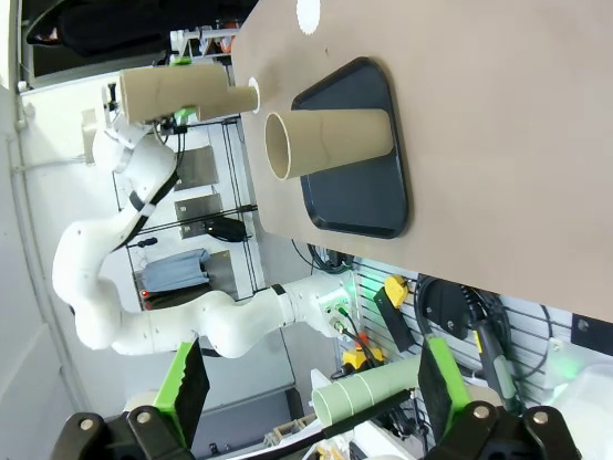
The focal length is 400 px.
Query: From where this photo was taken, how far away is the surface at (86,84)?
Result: In this image, the depth of the surface at (86,84) is roughly 3.787 m.
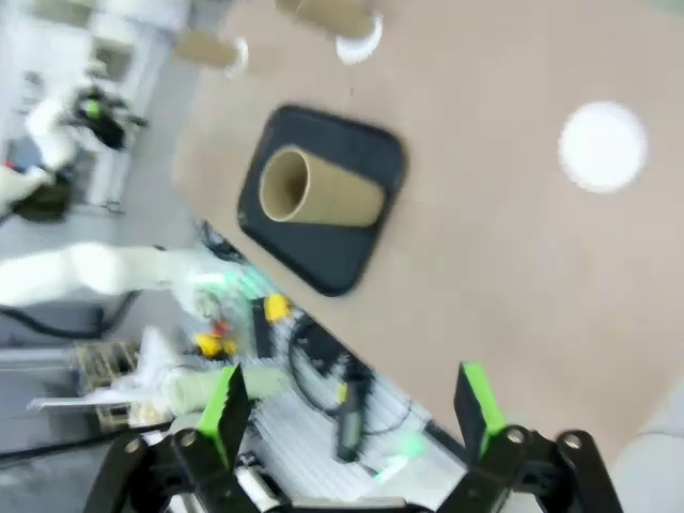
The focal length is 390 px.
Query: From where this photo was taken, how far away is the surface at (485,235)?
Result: In this image, the depth of the surface at (485,235) is roughly 0.444 m.
